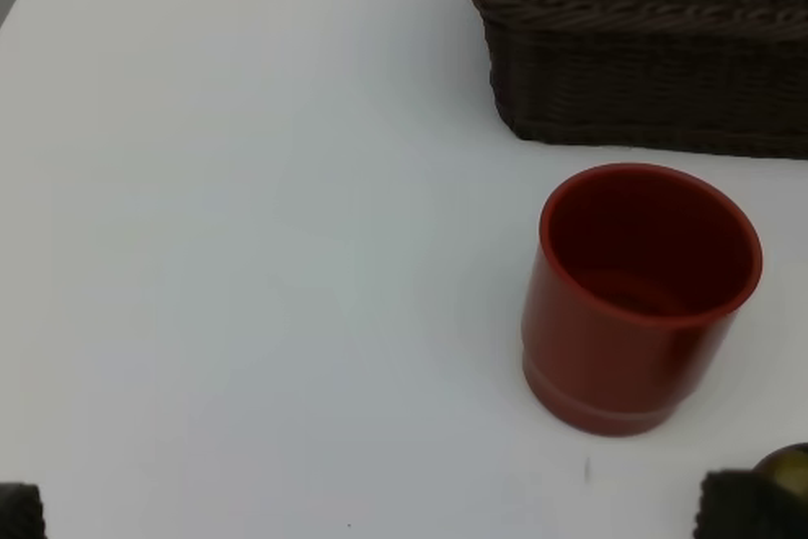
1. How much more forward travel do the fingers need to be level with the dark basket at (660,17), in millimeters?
338 millimeters more.
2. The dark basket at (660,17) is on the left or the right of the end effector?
Looks like right.
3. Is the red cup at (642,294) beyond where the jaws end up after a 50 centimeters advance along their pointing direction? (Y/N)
N
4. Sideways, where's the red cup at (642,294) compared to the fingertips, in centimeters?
Estimate: 13.0 centimeters right.
